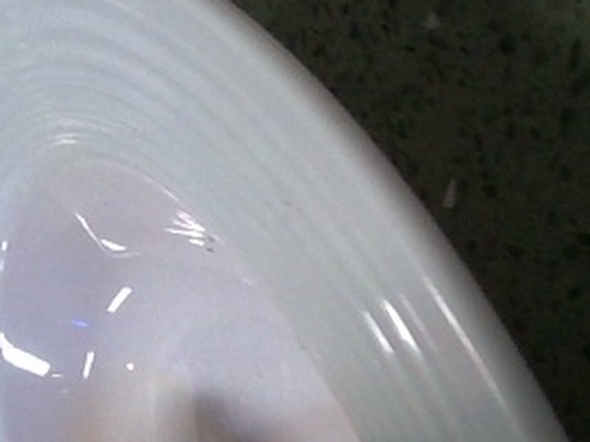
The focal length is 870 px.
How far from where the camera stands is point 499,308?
10.2 centimetres

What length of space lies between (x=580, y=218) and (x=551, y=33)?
0.019m

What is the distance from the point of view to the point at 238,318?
0.142m

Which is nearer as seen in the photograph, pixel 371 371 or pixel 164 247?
pixel 371 371

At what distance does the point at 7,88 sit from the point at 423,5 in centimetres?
6.5

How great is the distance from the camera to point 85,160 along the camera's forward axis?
0.132 m

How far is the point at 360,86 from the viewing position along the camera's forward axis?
0.384 feet

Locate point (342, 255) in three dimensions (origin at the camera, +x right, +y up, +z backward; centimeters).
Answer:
(0.4, -0.3, -7.0)

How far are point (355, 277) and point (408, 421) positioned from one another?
0.040 feet

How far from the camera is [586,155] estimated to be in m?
0.089

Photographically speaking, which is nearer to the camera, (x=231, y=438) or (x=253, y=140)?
(x=253, y=140)

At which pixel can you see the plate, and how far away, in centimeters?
[312,281], 7.6 centimeters

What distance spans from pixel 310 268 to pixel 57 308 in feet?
0.363

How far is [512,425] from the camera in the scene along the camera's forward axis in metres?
0.057

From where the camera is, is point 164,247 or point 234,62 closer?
point 234,62

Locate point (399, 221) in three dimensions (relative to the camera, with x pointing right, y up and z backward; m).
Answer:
(0.008, 0.000, -0.063)

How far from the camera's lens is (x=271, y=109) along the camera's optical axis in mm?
74

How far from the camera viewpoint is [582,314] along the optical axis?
3.62 inches
